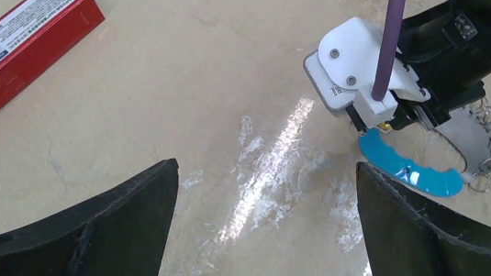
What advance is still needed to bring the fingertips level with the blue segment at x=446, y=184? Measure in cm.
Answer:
10.7 centimeters
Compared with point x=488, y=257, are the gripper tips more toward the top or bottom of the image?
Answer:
top
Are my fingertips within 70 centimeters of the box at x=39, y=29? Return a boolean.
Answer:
true
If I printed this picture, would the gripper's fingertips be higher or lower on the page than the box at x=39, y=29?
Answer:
lower
